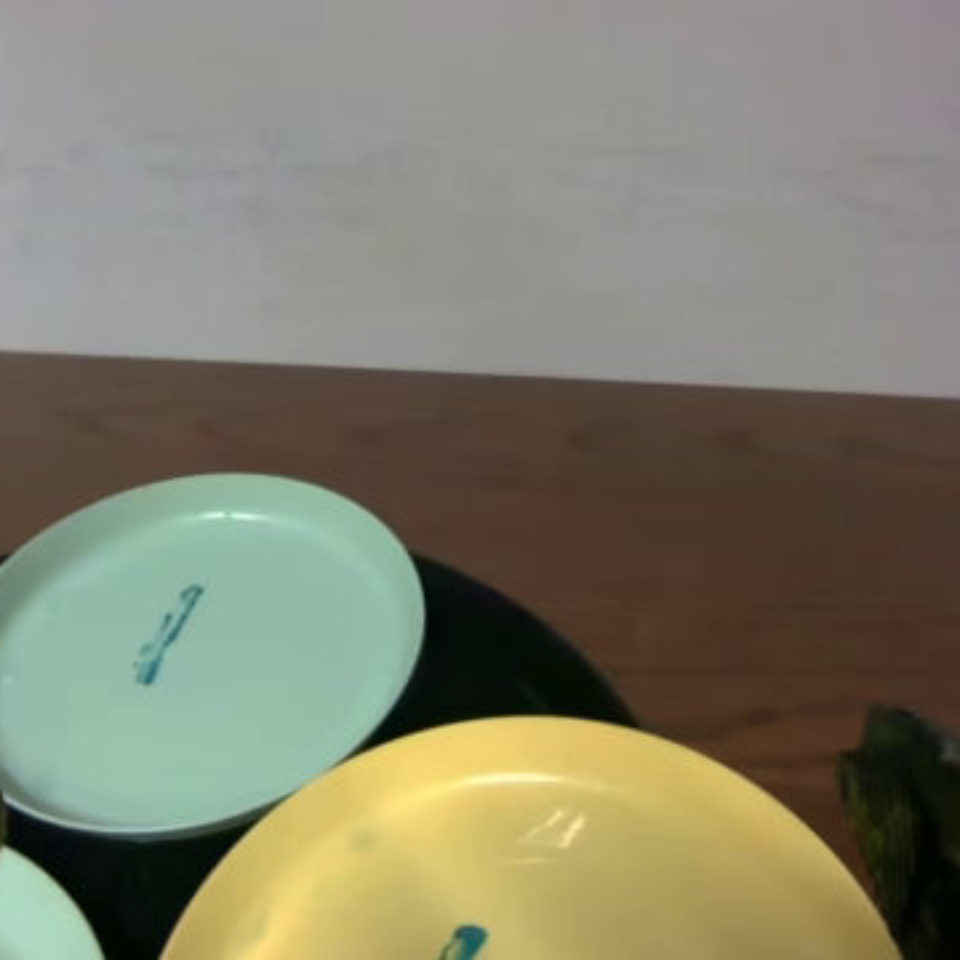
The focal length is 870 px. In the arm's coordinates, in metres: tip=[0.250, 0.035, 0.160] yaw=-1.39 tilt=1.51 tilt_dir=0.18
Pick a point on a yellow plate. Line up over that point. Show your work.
Yellow plate: at (534, 838)
Spot straight below the gripper: below the image
Error right in the image ≈ 0.038 m
Error up in the image ≈ 0.117 m
Image right, in the arm's axes = (cos(yaw), sin(yaw)) = (cos(-1.39), sin(-1.39)) = (0.180, -0.984)
Image up, in the arm's axes = (-sin(yaw), cos(yaw)) = (0.984, 0.180)
Move = error right × image right + error up × image up = 0.038 × (0.180, -0.984) + 0.117 × (0.984, 0.180) = (0.122, -0.016) m
Goal = tip + move = (0.250, 0.035) + (0.122, -0.016) = (0.372, 0.019) m
Length of the move = √(0.122² + (-0.016)²) = 0.123 m
Lined up before the move (within 0.02 m)? 0.123 ≥ 0.02, so no
